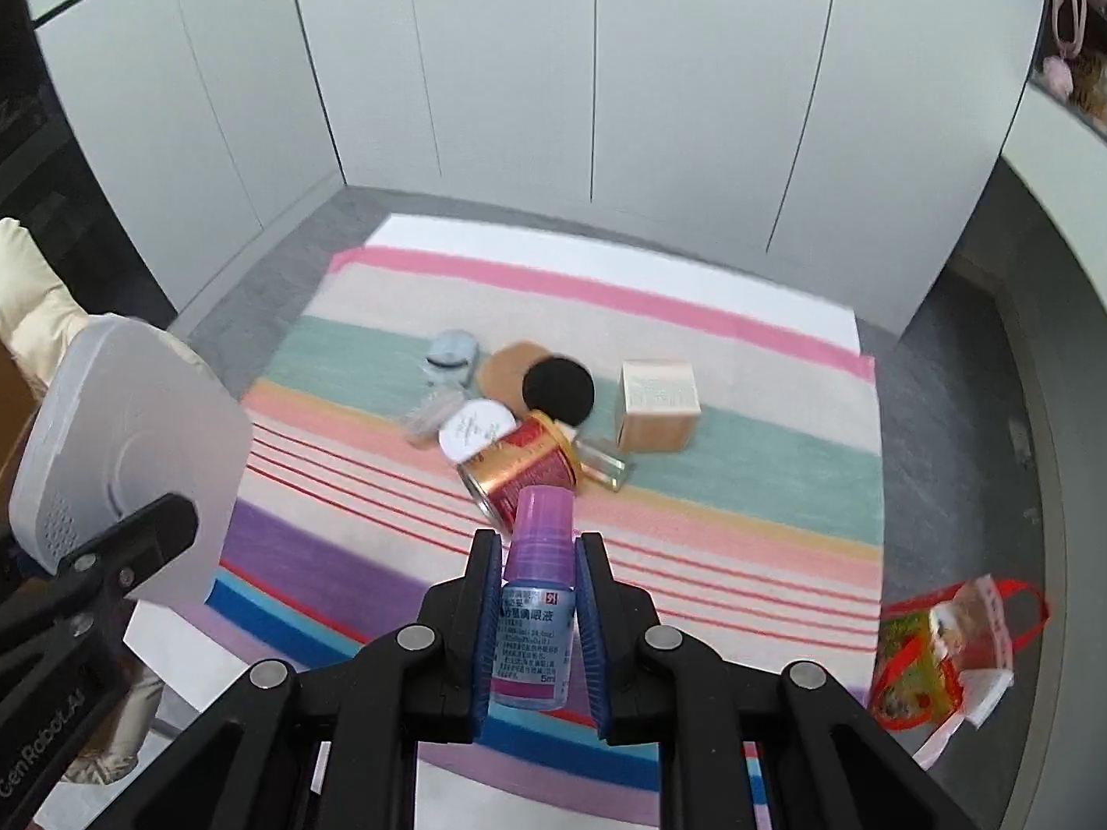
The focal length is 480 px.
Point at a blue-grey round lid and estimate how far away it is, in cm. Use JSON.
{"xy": [454, 347], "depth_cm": 38.8}
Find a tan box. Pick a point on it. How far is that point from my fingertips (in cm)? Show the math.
Where the fingertips would meet: at (534, 554), depth: about 12.9 cm
Tan box: at (657, 407), depth: about 30.5 cm
Forward = object depth - fingertip depth = 30.5 - 12.9 = 17.6 cm
Right of the fingertips: about 8.2 cm
Down from the fingertips: about -4.6 cm
Total distance = sqrt(forward^2 + right^2 + down^2) = sqrt(17.6^2 + 8.2^2 + (-4.6)^2) = 20.0 cm
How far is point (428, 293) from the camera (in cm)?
44.6
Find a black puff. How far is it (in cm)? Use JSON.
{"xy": [558, 390], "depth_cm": 34.9}
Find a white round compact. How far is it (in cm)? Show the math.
Pixel: (476, 430)
Opposite edges: (440, 449), (505, 406)
Span in the image = sqrt((505 - 440)^2 + (449 - 406)^2) = 78 px
Real span: about 5.6 cm
Depth = focal length * real span / span in the image = 480 * 5.6 / 78 = 34.5 cm
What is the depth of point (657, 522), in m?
0.32
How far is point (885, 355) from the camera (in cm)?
96.6
